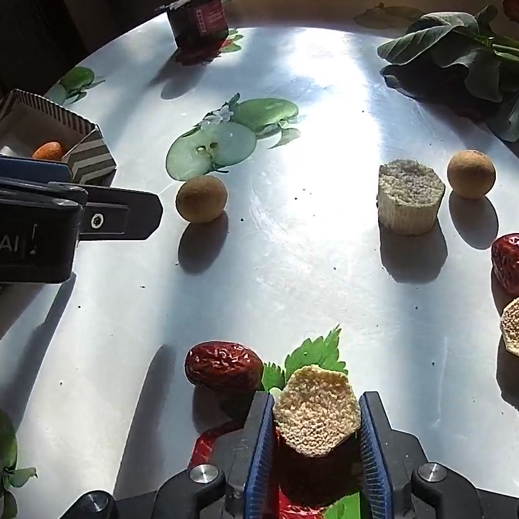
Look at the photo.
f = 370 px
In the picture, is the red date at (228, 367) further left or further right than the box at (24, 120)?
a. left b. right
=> b
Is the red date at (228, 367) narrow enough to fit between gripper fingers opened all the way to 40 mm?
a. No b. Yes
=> b
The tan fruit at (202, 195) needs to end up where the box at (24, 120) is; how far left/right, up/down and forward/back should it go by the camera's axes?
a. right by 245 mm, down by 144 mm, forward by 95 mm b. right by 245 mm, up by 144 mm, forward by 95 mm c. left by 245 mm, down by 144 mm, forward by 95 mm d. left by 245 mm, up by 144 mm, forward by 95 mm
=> d
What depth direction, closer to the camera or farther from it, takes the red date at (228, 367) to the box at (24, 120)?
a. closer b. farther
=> b
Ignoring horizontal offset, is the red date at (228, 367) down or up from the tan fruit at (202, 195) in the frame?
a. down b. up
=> a
